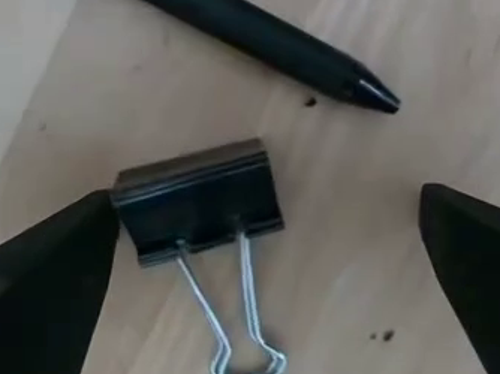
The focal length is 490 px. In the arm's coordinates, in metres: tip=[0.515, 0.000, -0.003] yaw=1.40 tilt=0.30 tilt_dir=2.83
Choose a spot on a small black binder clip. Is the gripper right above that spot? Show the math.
Small black binder clip: at (192, 199)
Where the gripper would land: (262, 203)
Error right in the image: about -0.016 m
Error up in the image: about 0.004 m
Image right, in the arm's axes = (cos(yaw), sin(yaw)) = (cos(1.40), sin(1.40)) = (0.170, 0.985)
Image up, in the arm's axes = (-sin(yaw), cos(yaw)) = (-0.985, 0.170)
Move = error right * image right + error up * image up = -0.016 * (0.170, 0.985) + 0.004 * (-0.985, 0.170) = (-0.007, -0.015) m
Goal = tip + move = (0.515, 0.000) + (-0.007, -0.015) = (0.508, -0.015) m
Distance to move = sqrt((-0.007)^2 + (-0.015)^2) = 0.017 m
Lined up (within 0.02 m)? 0.017 < 0.02, so yes
